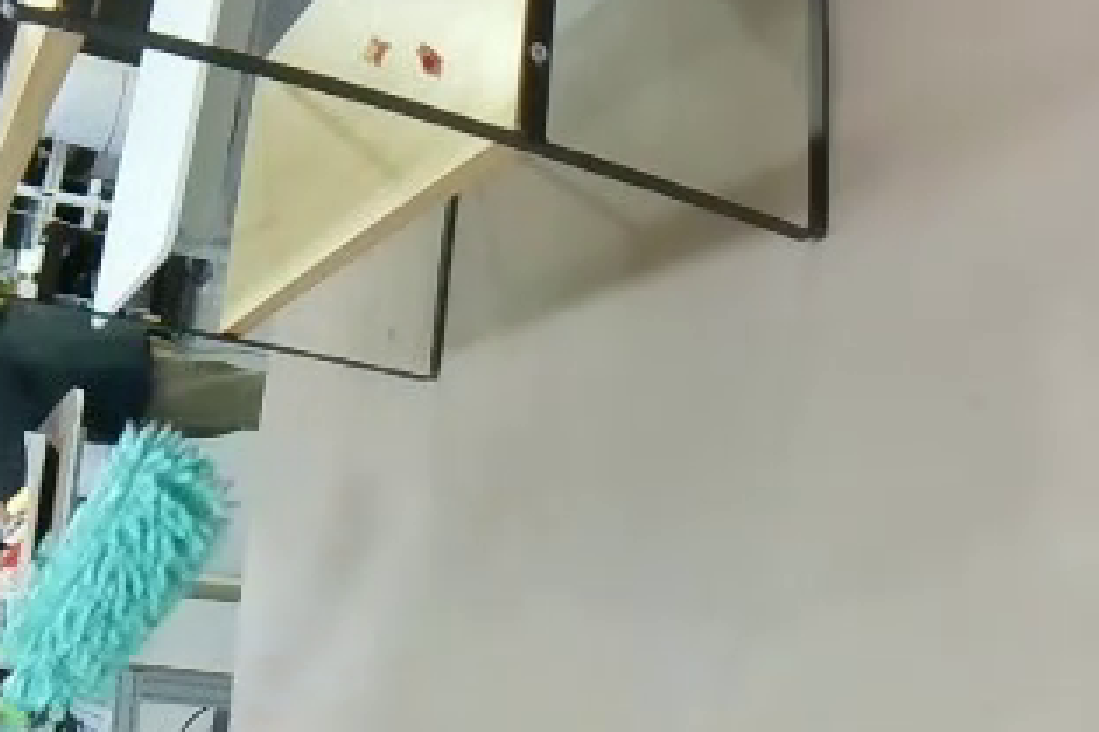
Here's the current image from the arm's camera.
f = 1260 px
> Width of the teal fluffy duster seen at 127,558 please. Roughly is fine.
Approximately 10 centimeters
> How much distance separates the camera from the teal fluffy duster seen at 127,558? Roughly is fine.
Approximately 90 centimeters
